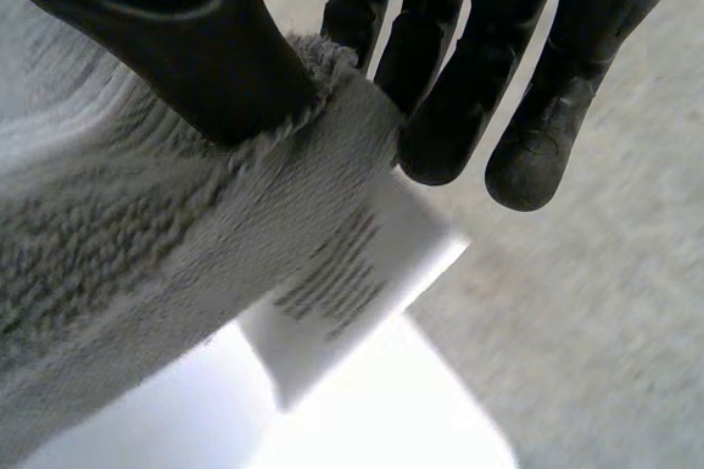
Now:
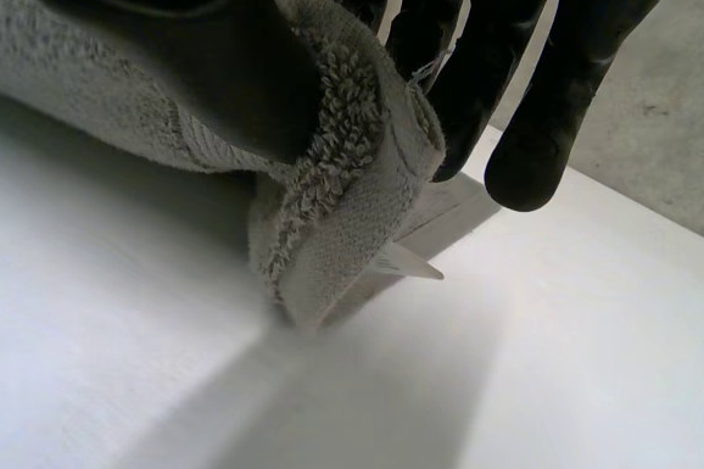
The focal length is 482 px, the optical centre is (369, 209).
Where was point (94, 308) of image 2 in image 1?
out of view
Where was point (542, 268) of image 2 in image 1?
[276, 441]
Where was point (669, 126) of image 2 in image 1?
[481, 309]
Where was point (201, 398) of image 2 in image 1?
out of view
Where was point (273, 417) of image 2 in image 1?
out of view
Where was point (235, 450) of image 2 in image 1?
out of view
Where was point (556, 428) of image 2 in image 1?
out of view
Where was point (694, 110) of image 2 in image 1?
[503, 306]
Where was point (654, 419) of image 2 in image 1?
out of view
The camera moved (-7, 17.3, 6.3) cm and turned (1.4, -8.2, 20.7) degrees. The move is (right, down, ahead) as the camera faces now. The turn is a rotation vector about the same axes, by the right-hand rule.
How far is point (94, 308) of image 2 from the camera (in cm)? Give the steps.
In image 1: out of view, so can't triangulate
Depth by eye ≈ 17.7 cm
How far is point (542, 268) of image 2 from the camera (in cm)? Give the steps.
In image 1: (276, 441)
Lens distortion: small
With the camera's turn undone = (276, 441) rotated by (-1.4, 8.2, -20.7) degrees = (434, 460)
Shift in y = 460 - 268 = 192 px
Pixels from centre = 460 - 209 = 251 px
Depth = (focal length * move down - pixels from centre * move ahead) / shift = (482 * 17.3 - 251 * 6.3) / 192 = (8338.6 - 1581.3) / 192 = 6757.3 / 192 = 35.2 cm
